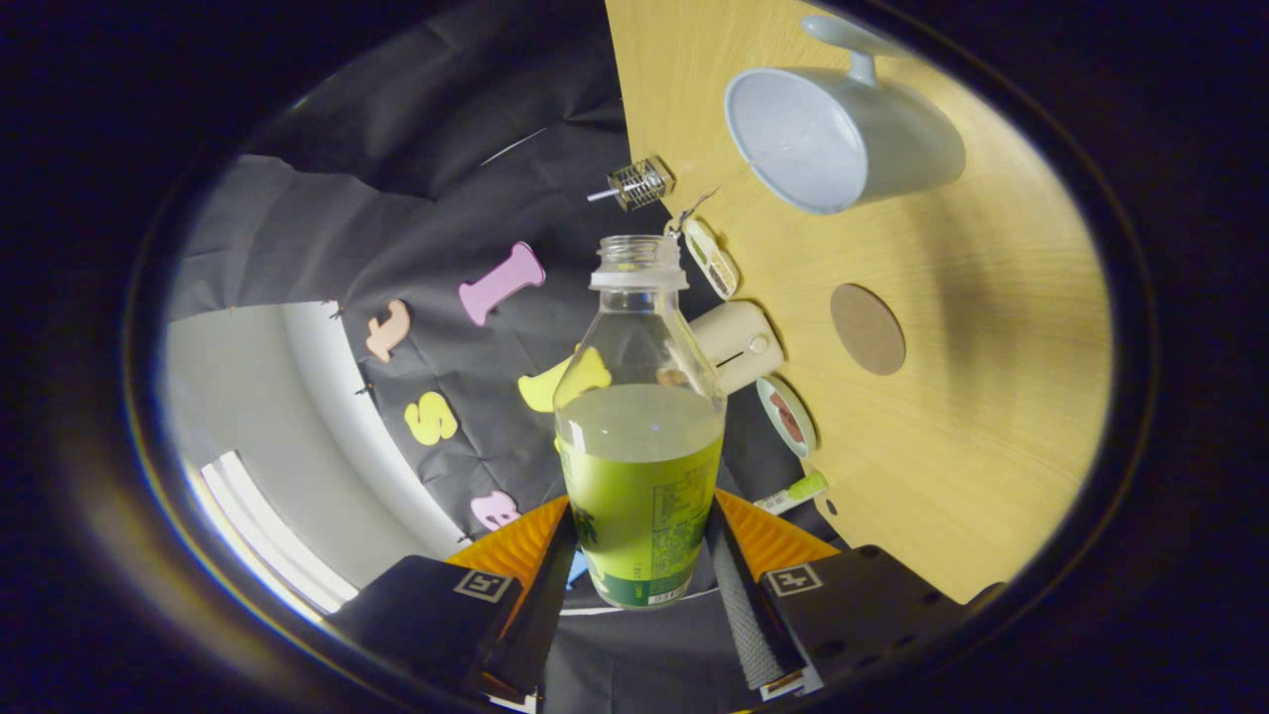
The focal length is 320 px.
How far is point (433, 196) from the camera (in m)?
0.704
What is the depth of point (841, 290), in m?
0.279
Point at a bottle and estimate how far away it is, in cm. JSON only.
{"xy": [640, 417], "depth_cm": 8.6}
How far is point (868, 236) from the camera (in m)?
0.181
